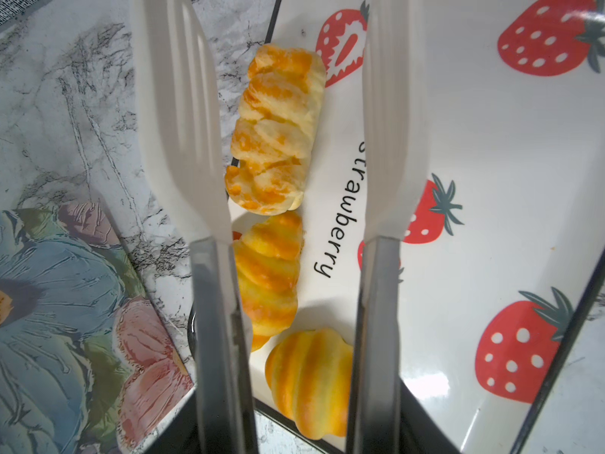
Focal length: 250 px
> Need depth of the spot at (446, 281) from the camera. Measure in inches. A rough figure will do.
8 in
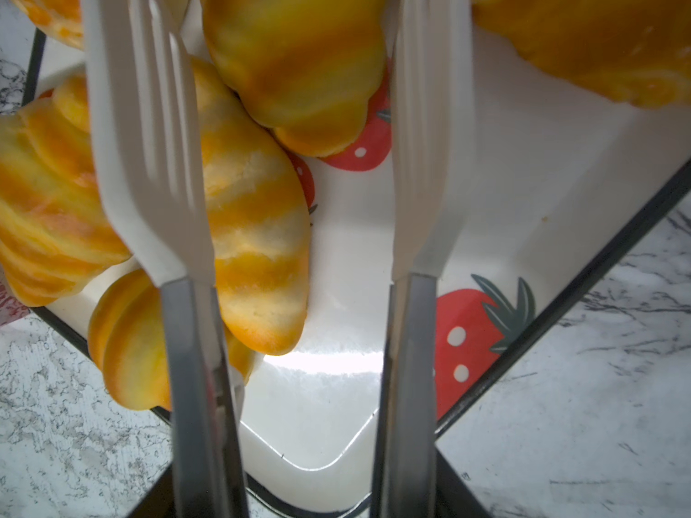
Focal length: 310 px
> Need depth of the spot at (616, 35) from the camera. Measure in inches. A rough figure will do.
4 in
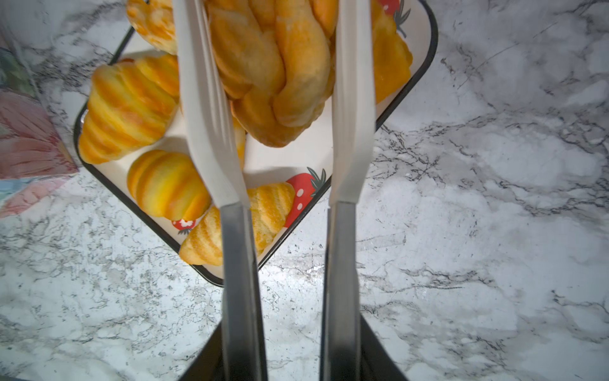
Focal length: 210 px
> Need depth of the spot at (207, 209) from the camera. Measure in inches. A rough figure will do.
10 in
